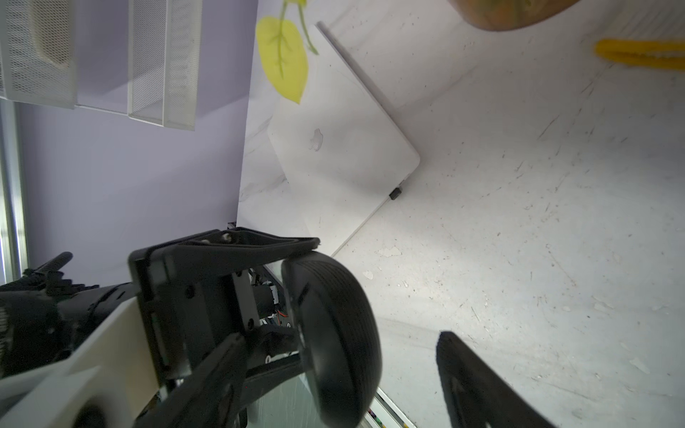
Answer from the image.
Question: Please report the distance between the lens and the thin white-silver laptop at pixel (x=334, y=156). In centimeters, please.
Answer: 36.1 cm

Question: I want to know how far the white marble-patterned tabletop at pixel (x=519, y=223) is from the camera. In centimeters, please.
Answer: 20.7 cm

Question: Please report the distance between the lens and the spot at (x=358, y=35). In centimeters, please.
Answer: 34.0 cm

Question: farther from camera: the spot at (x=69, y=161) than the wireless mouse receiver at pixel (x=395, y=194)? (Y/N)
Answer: Y

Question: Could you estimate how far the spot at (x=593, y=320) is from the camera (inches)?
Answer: 7.0 in

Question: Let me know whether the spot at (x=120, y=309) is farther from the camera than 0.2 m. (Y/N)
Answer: N

